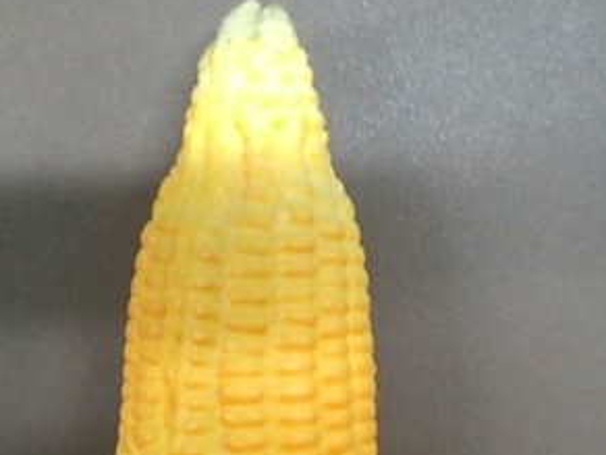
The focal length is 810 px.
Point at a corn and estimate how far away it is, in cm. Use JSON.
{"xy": [248, 385], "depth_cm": 12.5}
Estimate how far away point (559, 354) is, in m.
0.15
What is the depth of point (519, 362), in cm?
15.4
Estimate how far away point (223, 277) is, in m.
0.12
